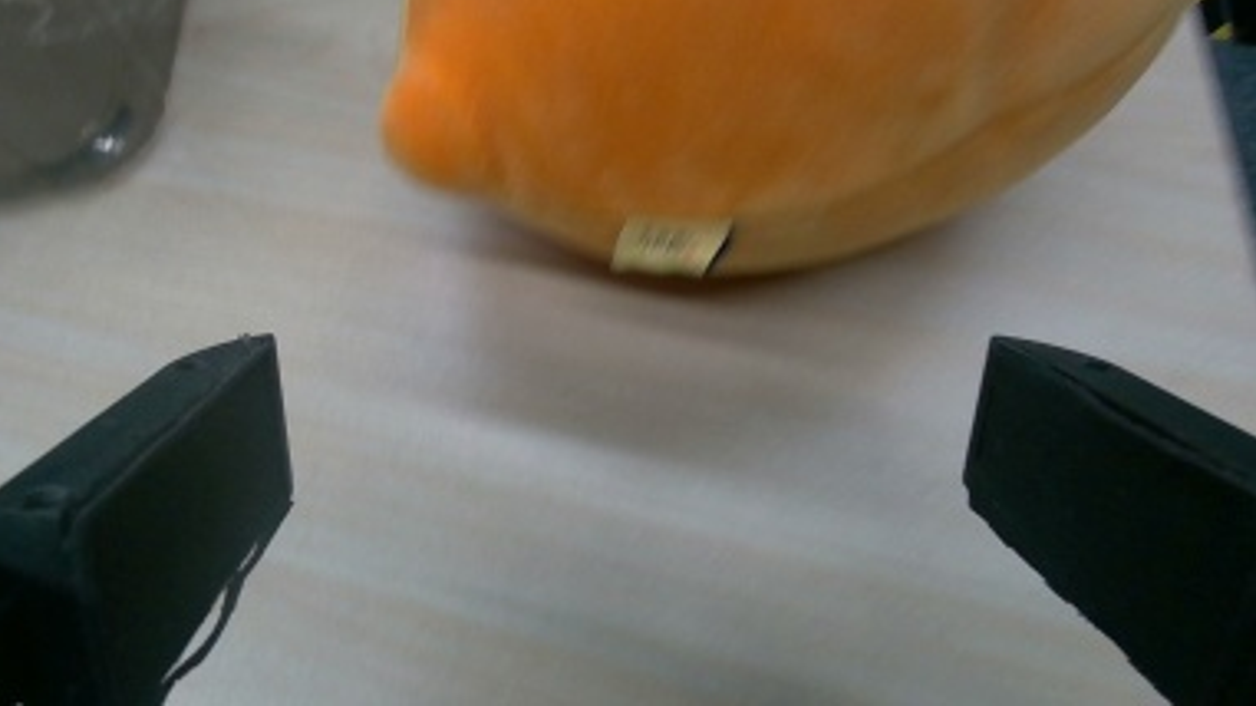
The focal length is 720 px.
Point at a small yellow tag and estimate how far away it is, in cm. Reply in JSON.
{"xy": [674, 249], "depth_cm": 12.0}
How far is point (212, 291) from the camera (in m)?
0.174
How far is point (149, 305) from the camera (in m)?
0.173
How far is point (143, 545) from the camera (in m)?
0.063
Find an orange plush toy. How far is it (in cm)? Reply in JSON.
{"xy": [730, 90], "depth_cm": 10.6}
